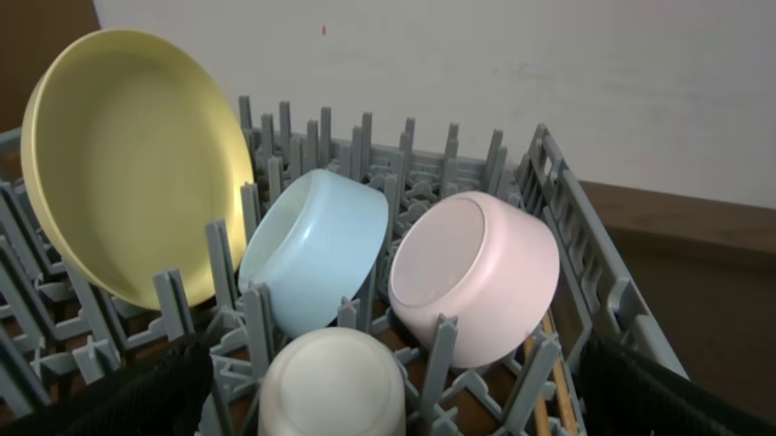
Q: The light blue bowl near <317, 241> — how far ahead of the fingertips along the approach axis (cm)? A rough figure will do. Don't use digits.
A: Twelve centimetres
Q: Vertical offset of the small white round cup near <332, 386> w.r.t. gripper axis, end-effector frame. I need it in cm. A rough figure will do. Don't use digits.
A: Five centimetres down
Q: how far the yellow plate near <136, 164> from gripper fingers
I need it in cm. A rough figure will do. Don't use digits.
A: Twenty-five centimetres
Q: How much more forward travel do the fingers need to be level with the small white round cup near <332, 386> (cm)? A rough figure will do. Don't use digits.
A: Four centimetres
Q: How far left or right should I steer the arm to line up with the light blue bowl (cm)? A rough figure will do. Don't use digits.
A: Four centimetres left
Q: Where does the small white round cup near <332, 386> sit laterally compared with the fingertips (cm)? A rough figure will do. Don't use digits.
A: Two centimetres left
